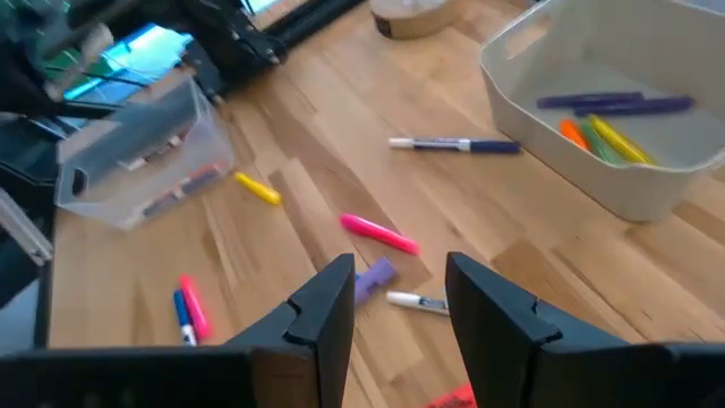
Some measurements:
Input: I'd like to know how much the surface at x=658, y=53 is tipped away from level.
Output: 87°
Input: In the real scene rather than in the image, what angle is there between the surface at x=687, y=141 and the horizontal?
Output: 4°
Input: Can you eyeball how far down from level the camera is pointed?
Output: 52°
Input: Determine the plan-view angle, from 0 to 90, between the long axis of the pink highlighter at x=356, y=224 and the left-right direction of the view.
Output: 30°
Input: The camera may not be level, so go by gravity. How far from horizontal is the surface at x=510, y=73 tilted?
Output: 82°
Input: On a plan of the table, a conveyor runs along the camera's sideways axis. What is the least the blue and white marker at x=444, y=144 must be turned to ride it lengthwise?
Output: 17°
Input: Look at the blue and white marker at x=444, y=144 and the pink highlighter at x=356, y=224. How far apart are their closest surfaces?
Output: 9.2 centimeters
